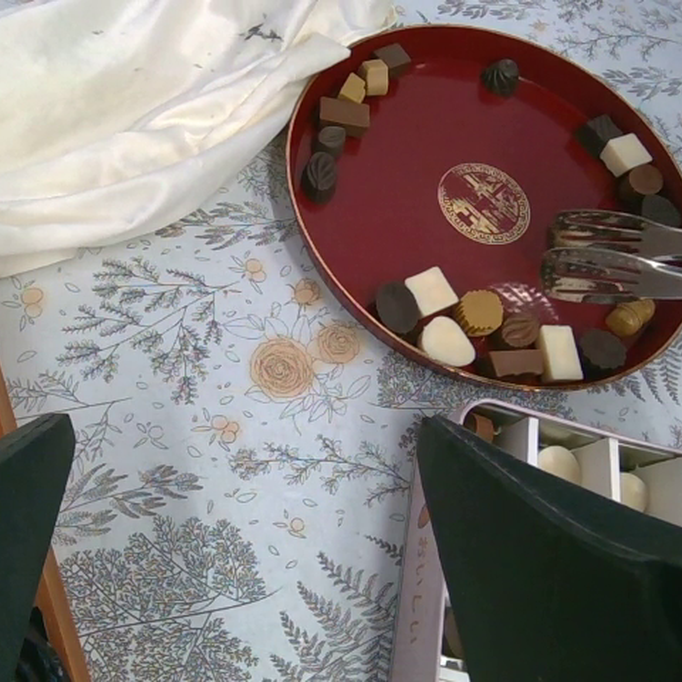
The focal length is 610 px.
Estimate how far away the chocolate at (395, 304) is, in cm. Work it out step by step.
Actual span ≈ 3.5 cm
Endpoints: (388, 283), (405, 334)
Span in pixels = √((405 − 388)² + (334 − 283)²) = 54 px
Distance = focal length × actual span ÷ span in pixels = 610 × 3.5 ÷ 54 = 39.5 cm
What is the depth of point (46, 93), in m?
0.370
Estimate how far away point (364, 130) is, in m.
0.433
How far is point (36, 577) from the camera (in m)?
0.126
